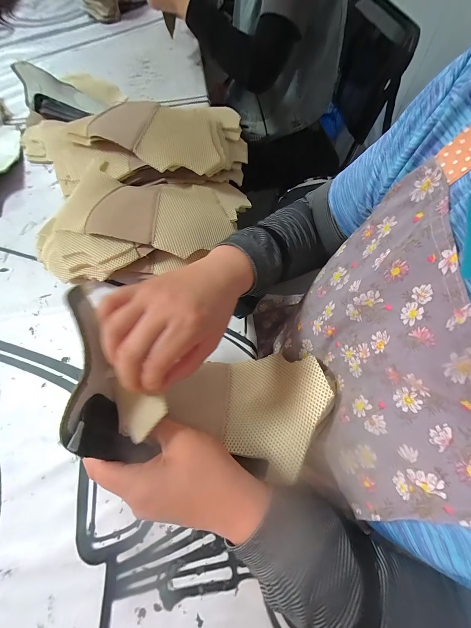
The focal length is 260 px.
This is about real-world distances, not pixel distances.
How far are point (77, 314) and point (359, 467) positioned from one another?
0.872ft

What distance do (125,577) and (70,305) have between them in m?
0.285

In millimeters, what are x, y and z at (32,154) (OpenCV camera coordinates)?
(-456, -358, 575)

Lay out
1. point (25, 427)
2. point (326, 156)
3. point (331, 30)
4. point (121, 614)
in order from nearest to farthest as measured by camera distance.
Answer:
point (121, 614)
point (25, 427)
point (331, 30)
point (326, 156)

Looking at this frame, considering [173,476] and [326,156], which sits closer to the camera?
[173,476]

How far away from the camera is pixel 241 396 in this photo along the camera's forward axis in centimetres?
30.6

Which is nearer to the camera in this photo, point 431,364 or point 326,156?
point 431,364

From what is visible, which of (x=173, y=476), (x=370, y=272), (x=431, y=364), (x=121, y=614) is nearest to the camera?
(x=431, y=364)

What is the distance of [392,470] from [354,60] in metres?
1.226

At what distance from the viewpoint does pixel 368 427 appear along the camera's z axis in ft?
0.713

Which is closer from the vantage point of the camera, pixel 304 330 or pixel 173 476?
pixel 173 476

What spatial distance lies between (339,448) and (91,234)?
1.381 feet

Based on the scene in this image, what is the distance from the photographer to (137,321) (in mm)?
190

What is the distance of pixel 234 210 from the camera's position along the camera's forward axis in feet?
1.422

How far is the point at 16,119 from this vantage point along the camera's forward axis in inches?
26.12

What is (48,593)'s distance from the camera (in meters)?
0.259

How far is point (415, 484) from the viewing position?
0.178 m

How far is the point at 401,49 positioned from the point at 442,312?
102.4 centimetres

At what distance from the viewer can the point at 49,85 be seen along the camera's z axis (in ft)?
1.954

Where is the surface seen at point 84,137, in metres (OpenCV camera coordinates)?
(-0.266, -0.311, 0.452)

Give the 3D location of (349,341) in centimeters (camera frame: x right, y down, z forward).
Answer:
(11.2, 2.7, 25.0)

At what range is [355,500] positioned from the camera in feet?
0.744

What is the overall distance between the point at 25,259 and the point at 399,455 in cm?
59.5
